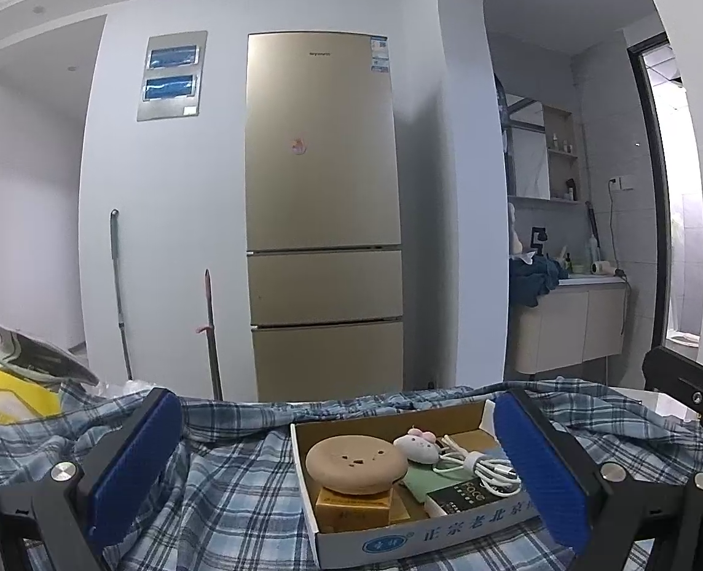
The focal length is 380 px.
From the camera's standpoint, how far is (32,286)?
229.9cm

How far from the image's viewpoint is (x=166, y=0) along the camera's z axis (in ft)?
4.829

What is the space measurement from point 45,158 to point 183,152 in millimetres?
2139

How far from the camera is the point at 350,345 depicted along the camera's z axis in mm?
1293

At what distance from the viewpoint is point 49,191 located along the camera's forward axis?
8.171 ft

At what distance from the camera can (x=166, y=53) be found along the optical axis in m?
1.517

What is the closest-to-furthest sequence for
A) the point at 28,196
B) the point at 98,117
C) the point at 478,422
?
the point at 478,422 < the point at 98,117 < the point at 28,196

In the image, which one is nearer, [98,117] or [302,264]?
[302,264]

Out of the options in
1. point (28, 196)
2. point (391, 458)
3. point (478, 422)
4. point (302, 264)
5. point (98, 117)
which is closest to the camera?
point (391, 458)

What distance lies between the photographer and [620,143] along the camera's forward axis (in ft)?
5.549

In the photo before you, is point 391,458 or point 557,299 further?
point 557,299

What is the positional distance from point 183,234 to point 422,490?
5.331 ft

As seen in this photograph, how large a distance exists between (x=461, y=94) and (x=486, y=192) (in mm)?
426

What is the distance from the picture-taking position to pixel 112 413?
13.99 inches

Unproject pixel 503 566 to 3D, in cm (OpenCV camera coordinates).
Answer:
(11.3, 20.5, 20.3)

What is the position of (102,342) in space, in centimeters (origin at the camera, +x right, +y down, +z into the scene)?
(-124.2, 29.1, 157.8)

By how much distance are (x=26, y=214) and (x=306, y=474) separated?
3.345 meters

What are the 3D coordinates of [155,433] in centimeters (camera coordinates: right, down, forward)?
(-5.4, 4.1, 9.0)

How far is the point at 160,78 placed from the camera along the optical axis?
1529mm

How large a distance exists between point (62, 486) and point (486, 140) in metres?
1.616

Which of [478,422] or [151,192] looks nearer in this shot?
[478,422]

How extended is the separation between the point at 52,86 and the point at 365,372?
10.545ft

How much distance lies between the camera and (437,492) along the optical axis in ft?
0.919
